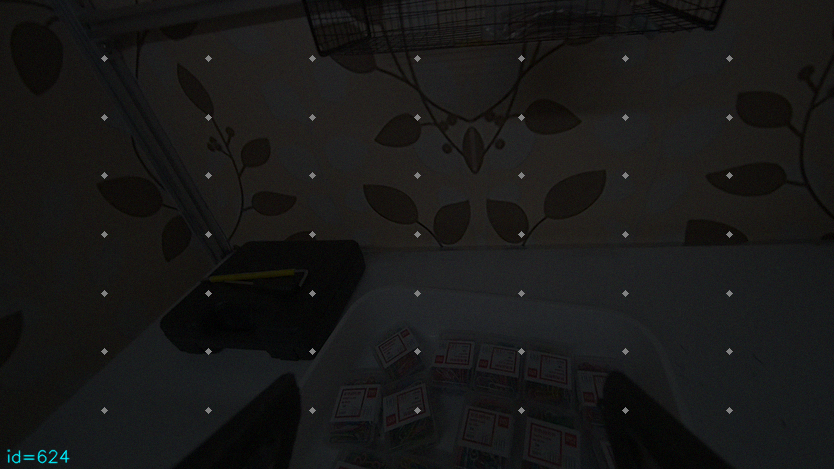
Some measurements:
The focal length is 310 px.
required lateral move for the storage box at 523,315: right
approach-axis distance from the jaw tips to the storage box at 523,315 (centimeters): 22.5
